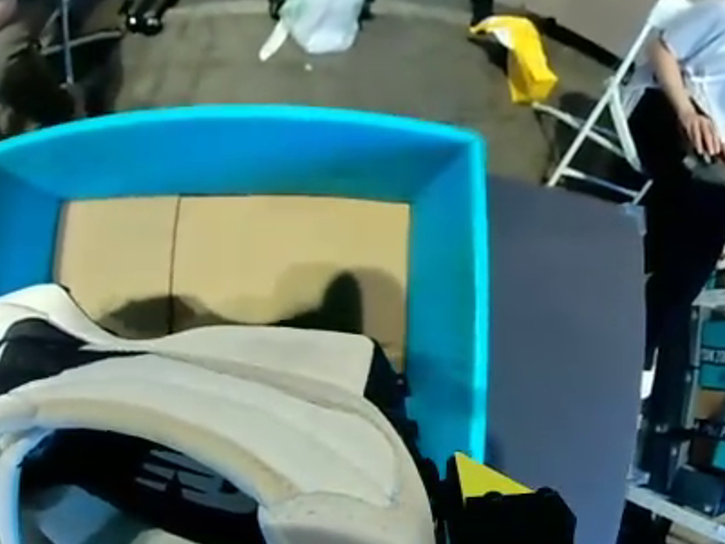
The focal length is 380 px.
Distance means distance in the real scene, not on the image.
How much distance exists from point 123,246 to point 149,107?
3.613 feet

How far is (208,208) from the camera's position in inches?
12.47

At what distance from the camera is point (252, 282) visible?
1.035 feet

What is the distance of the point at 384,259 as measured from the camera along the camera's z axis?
0.34 meters

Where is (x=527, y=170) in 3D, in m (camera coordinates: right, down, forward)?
(0.593, -0.390, 1.284)

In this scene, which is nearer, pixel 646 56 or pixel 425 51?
pixel 646 56

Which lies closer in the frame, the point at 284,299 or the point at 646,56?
the point at 284,299

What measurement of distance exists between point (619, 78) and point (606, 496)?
111.6 centimetres

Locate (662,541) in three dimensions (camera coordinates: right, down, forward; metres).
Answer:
(1.106, 1.007, 0.822)

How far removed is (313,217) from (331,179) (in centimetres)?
4.7

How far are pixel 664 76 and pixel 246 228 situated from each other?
1101mm

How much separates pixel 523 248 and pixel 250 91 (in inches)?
44.06

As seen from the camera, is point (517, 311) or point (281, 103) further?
point (281, 103)

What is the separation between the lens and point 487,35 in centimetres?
129.2

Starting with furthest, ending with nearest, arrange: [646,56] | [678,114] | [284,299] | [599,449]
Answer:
[646,56], [678,114], [599,449], [284,299]

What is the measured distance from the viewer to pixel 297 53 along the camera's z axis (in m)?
1.19

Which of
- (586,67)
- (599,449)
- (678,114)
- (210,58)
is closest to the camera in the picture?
(599,449)

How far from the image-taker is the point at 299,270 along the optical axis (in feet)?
1.06

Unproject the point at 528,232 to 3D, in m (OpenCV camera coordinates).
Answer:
(0.172, -0.045, 0.372)

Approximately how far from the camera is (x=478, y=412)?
0.634 feet

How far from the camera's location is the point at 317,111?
0.657 ft

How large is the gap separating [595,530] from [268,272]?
49.9 cm

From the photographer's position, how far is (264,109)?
0.20 m
